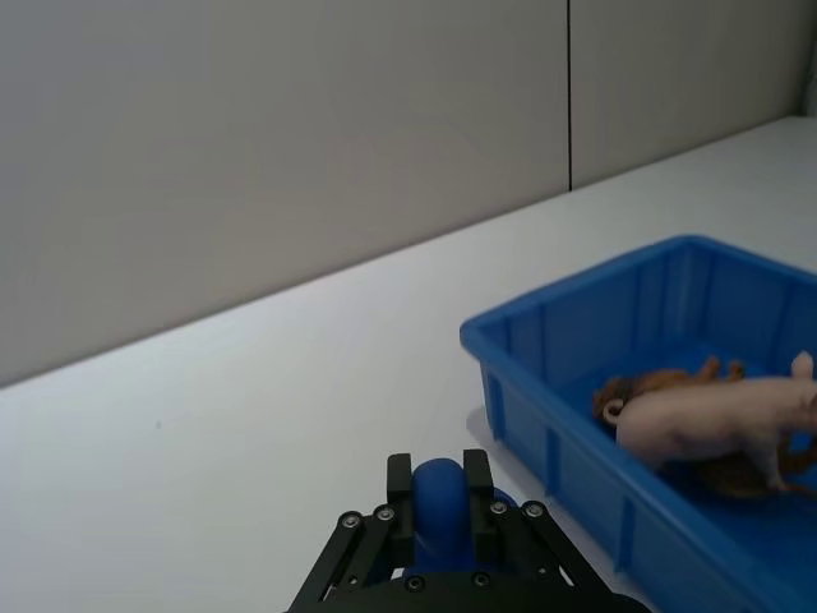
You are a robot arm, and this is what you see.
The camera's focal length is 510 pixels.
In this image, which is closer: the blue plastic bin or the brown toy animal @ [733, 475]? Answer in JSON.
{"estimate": "brown toy animal"}

